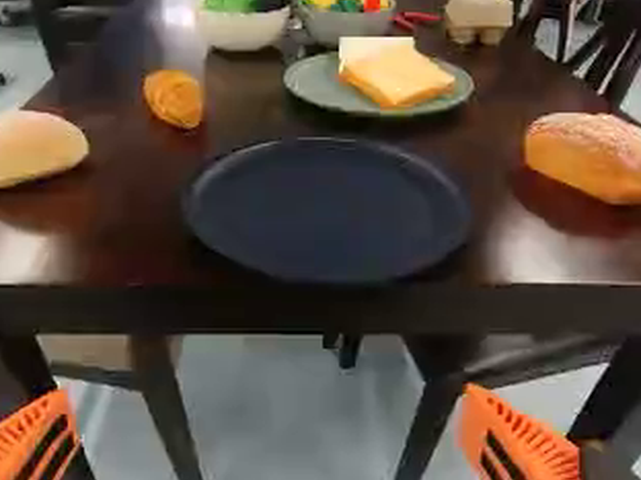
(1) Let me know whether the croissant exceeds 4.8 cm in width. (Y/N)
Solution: Y
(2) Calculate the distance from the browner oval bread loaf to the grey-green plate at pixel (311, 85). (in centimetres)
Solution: Looks like 38.3 cm.
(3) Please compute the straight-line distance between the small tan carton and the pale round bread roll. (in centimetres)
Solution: approx 76.6 cm
